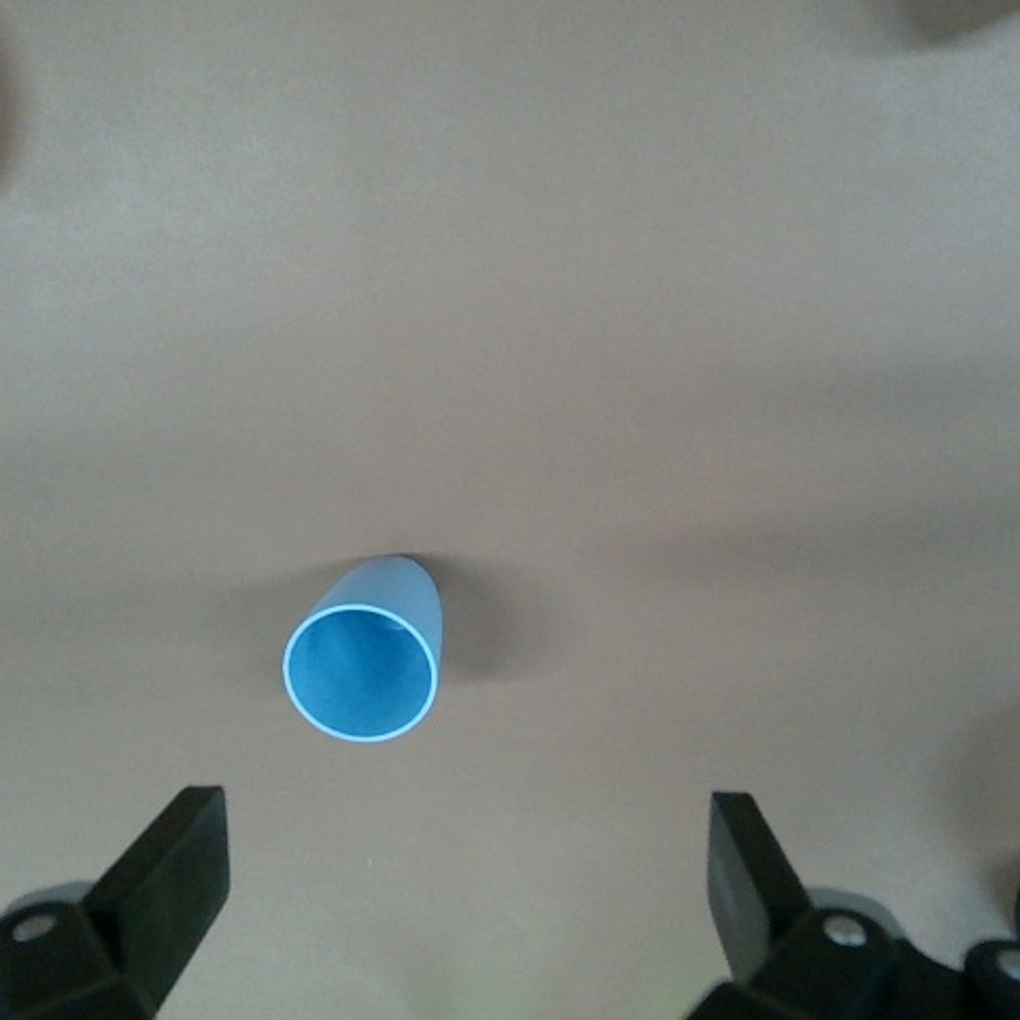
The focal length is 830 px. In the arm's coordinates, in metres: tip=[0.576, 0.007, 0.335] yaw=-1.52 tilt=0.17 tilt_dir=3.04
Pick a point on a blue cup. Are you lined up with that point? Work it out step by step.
Blue cup: at (362, 659)
Going straight down, the gripper lands at: (520, 455)
Offset right in the picture ≈ -0.095 m
Offset up in the picture ≈ -0.115 m
Picture right, in the arm's axes = (cos(yaw), sin(yaw)) = (cos(-1.52), sin(-1.52)) = (0.051, -0.999)
Picture up, in the arm's axes = (-sin(yaw), cos(yaw)) = (0.999, 0.051)
Move = offset right × picture right + offset up × picture up = -0.095 × (0.051, -0.999) + (-0.115) × (0.999, 0.051) = (-0.120, 0.089) m
Goal = tip + move = (0.576, 0.007) + (-0.120, 0.089) = (0.456, 0.096) m
Length of the move = √((-0.120)² + 0.089²) = 0.149 m
Lined up (within 0.02 m)? 0.149 ≥ 0.02, so no
